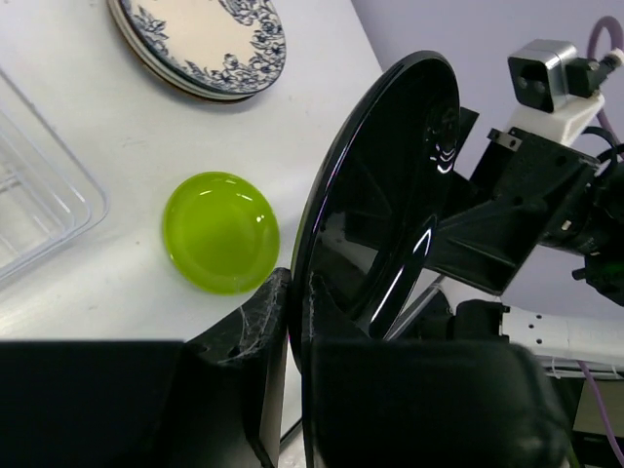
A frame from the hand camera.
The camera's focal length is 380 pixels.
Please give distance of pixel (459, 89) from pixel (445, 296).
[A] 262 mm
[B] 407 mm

[B] 407 mm

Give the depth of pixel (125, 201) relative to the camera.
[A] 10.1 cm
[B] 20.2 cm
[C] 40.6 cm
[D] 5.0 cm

[C] 40.6 cm

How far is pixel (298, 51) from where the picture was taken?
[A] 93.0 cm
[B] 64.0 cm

[B] 64.0 cm

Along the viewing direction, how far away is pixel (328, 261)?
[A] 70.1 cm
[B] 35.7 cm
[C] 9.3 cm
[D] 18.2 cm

[D] 18.2 cm

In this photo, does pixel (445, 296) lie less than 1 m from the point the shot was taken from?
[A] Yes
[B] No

[A] Yes

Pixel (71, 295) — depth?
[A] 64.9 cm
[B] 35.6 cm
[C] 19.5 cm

[B] 35.6 cm

